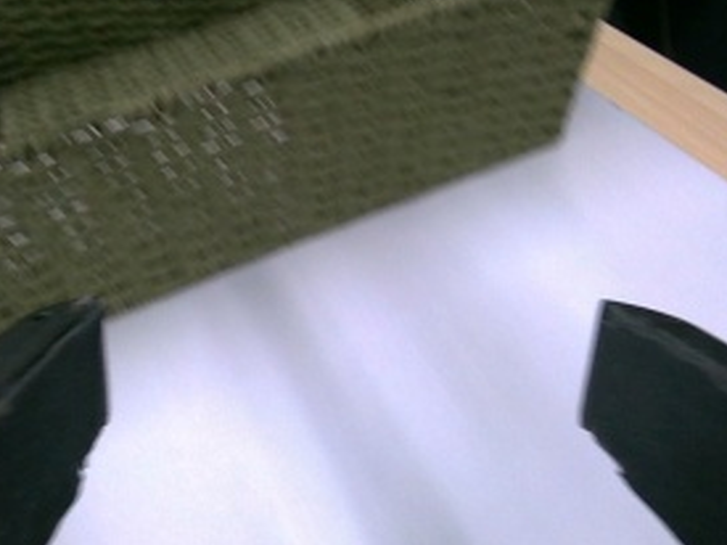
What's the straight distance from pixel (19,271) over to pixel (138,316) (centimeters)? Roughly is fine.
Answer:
7 cm
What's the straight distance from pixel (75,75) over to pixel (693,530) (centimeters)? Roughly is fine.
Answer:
48 cm
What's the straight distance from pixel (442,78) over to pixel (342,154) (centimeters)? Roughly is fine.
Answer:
6 cm
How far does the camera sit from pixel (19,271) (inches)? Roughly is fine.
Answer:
10 in
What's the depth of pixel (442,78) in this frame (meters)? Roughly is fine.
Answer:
0.29 m
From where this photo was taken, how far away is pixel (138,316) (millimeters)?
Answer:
299 mm
